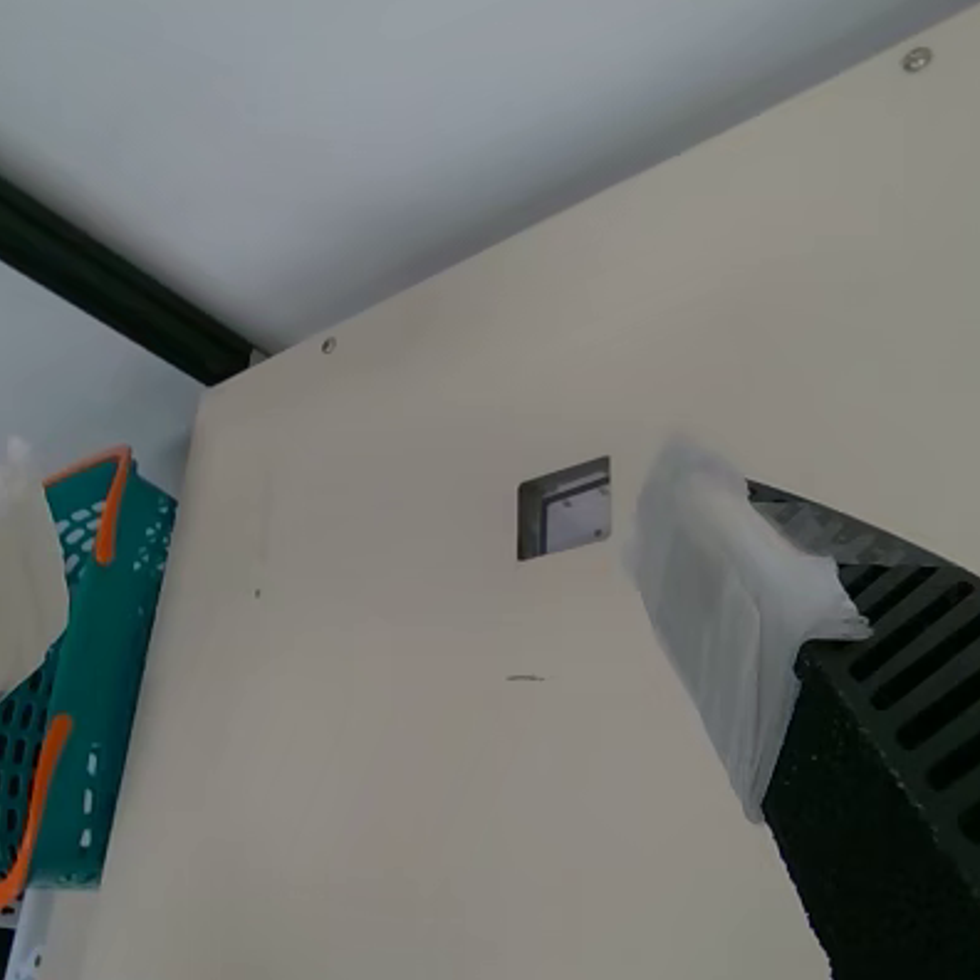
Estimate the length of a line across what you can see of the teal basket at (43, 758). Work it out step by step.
Physical size ~ 38.4 cm
Opposite edges: (9, 907), (105, 454)
Apparent size = sqrt((105 - 9)**2 + (907 - 454)**2) = 463 px
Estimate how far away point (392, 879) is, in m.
0.533
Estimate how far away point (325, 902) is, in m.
0.558
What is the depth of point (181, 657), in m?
0.750
